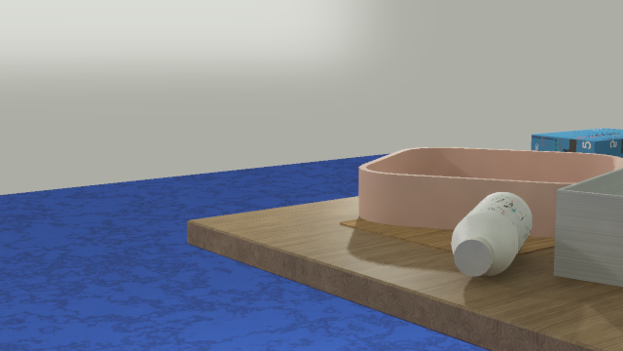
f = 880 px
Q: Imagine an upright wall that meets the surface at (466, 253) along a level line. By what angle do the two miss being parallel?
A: approximately 0 deg
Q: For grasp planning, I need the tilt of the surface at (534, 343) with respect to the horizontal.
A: approximately 90 deg
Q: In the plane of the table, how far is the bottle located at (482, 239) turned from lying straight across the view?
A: approximately 69 deg
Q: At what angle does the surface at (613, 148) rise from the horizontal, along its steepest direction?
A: approximately 90 deg
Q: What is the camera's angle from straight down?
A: approximately 81 deg
